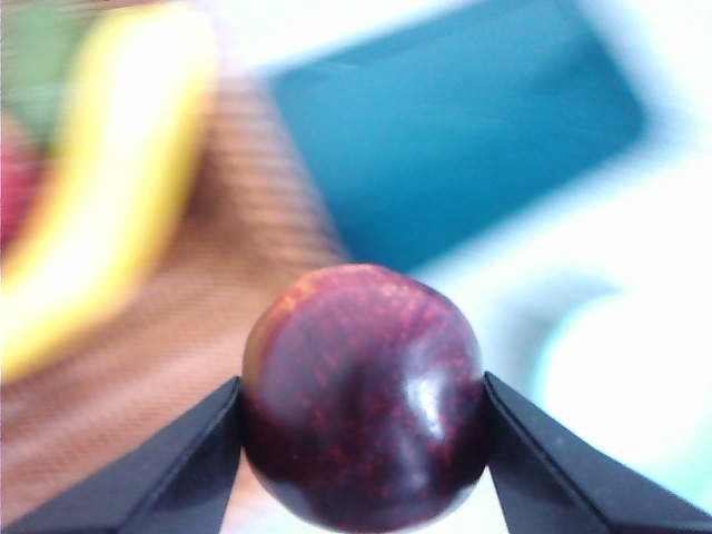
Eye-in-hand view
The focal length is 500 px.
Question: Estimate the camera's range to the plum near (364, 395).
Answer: 4in.

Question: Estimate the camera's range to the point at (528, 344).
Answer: 12in.

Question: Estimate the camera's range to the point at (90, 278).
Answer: 9in.

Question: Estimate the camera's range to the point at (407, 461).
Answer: 4in.

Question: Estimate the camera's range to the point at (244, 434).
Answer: 4in.

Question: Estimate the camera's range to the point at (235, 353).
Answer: 10in.

